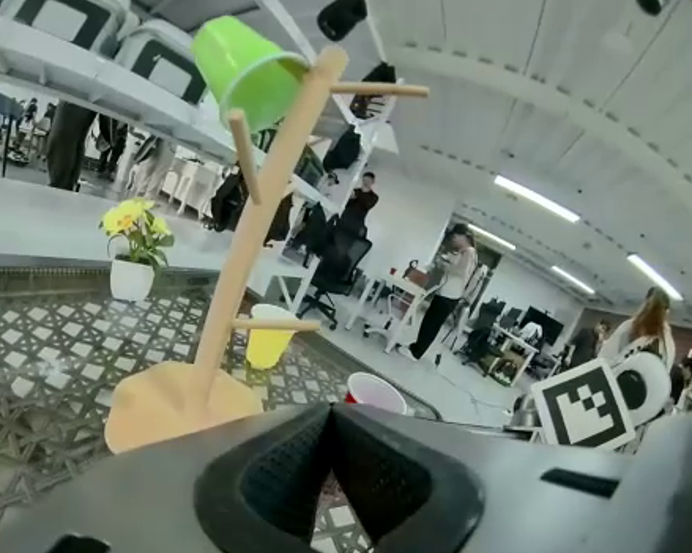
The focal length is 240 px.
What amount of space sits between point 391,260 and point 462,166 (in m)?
2.063

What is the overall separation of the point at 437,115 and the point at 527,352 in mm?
3894

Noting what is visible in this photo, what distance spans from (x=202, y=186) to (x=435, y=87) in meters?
3.401

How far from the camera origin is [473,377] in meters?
2.948

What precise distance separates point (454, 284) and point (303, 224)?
1.885 m

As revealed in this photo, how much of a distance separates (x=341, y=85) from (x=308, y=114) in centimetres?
3.3

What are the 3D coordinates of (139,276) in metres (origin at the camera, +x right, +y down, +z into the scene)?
(-0.308, -0.003, 0.283)

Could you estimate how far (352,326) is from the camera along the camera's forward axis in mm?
2705

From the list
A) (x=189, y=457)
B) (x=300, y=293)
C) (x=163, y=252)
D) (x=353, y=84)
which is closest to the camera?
(x=189, y=457)

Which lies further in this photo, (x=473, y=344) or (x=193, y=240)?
(x=473, y=344)

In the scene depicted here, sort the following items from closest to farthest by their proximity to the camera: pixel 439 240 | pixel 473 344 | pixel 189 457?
1. pixel 189 457
2. pixel 473 344
3. pixel 439 240

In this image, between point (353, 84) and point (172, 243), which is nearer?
point (353, 84)

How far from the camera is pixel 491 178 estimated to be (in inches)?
135.56

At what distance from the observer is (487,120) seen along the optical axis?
2.310 metres

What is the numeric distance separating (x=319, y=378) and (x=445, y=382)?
249.7cm

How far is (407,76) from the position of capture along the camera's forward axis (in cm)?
222.5

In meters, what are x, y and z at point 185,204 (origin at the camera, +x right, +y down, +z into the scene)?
(-2.383, -1.123, 3.046)

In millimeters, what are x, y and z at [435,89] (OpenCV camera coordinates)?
(1032, -2095, 2230)

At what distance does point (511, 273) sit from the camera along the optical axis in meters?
4.454

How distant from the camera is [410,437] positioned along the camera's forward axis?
0.236ft

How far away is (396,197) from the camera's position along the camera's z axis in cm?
454.4

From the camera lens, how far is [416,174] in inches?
181.71

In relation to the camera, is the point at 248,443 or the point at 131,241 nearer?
the point at 248,443
